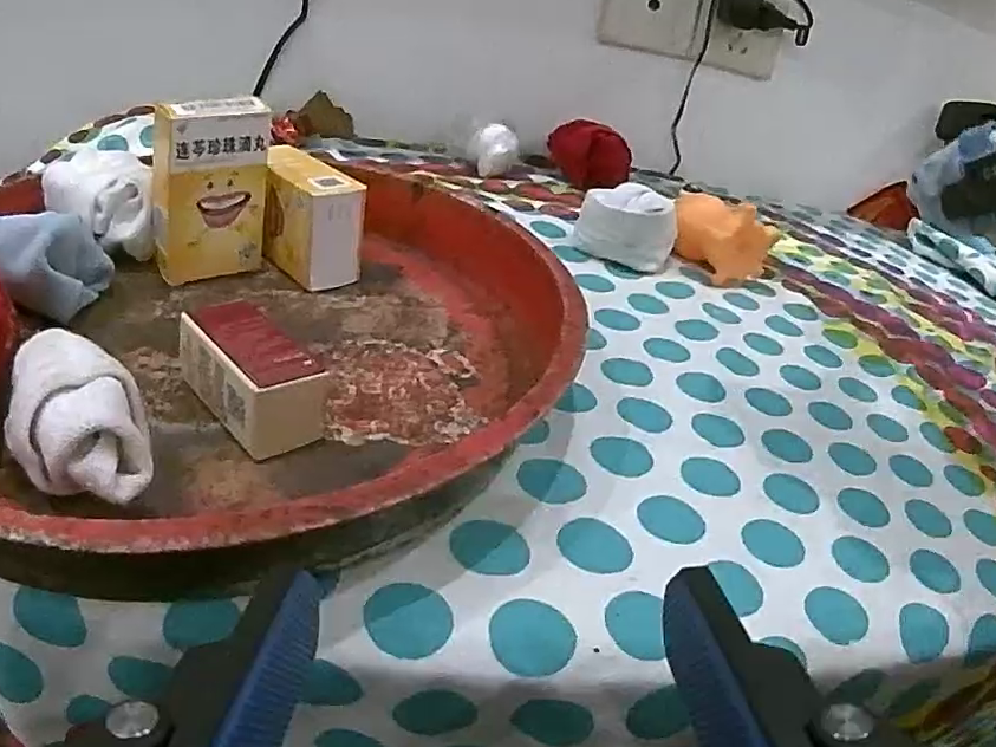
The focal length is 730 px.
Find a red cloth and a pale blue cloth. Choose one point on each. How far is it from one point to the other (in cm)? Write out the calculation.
Red cloth: pixel (594, 160), depth: about 55.2 cm
Pale blue cloth: pixel (50, 261), depth: about 27.7 cm
Gap across the image: about 30.4 cm
Depth gap = 55.2 - 27.7 = 27.5 cm
Straight-line distance = sqrt(gap across the image^2 + depth gap^2) = sqrt(30.4^2 + 27.5^2) = 41.0 cm
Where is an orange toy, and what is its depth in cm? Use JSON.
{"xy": [720, 234], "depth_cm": 42.8}
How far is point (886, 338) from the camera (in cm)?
42.0
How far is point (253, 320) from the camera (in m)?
0.26
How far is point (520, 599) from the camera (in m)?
0.21
